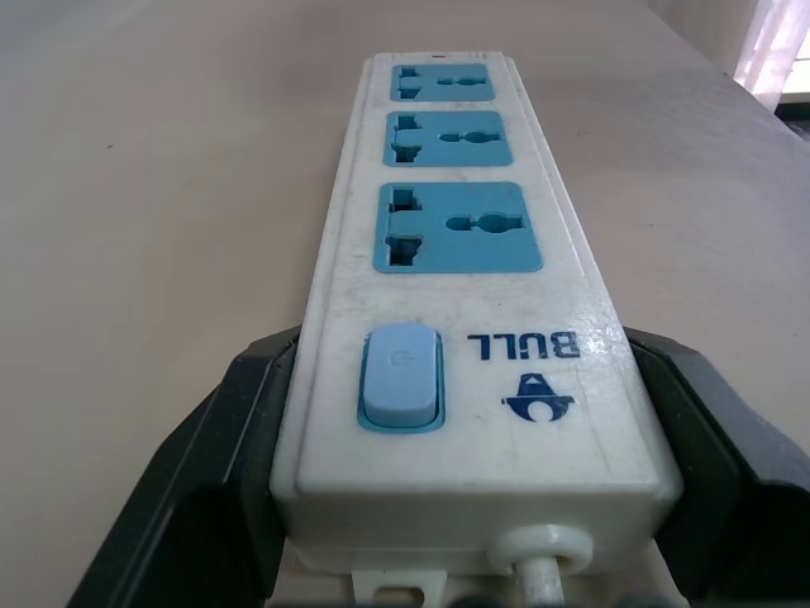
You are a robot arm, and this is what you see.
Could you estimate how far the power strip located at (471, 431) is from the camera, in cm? 7.0
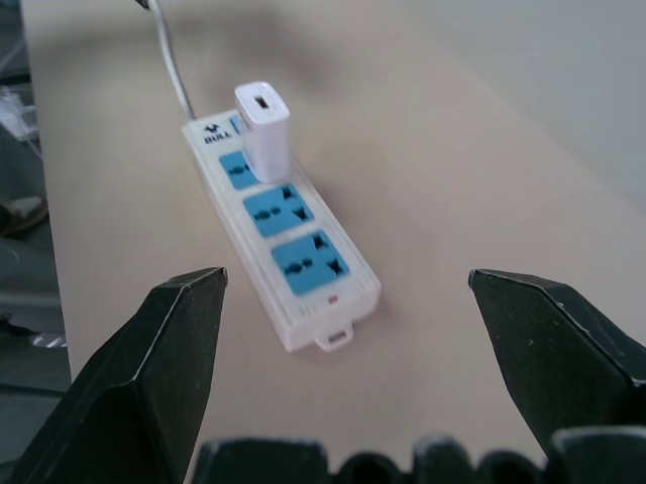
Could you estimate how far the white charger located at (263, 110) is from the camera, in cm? 22.1
